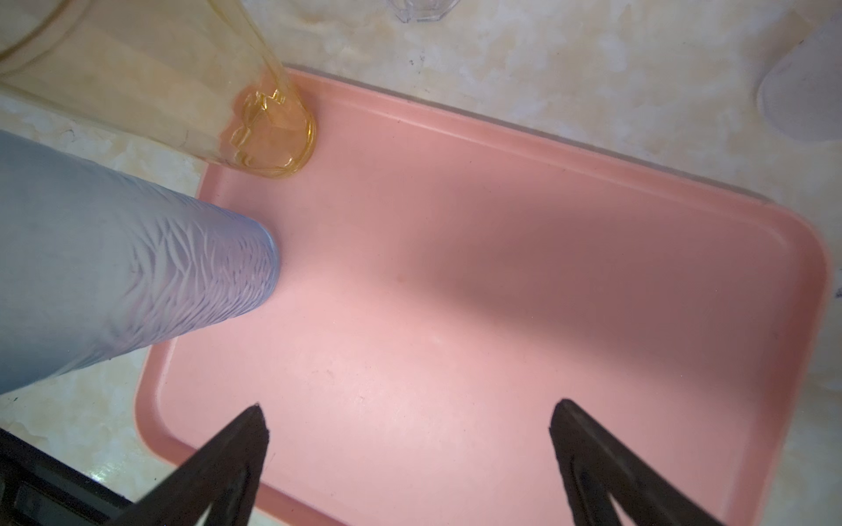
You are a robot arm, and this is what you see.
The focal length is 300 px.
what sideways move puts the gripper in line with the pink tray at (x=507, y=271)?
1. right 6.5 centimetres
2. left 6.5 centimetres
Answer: 1. right 6.5 centimetres
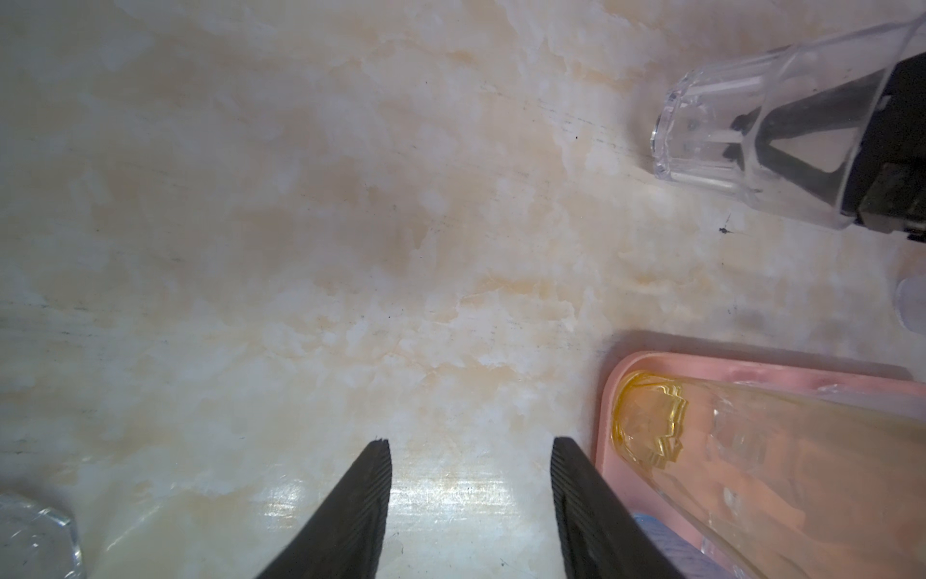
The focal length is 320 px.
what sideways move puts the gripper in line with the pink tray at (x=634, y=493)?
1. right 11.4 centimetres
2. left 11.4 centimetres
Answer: 1. right 11.4 centimetres
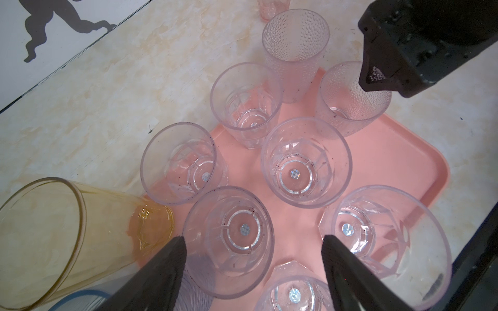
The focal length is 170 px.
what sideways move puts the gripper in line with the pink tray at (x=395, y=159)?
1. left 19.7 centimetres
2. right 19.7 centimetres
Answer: 2. right 19.7 centimetres
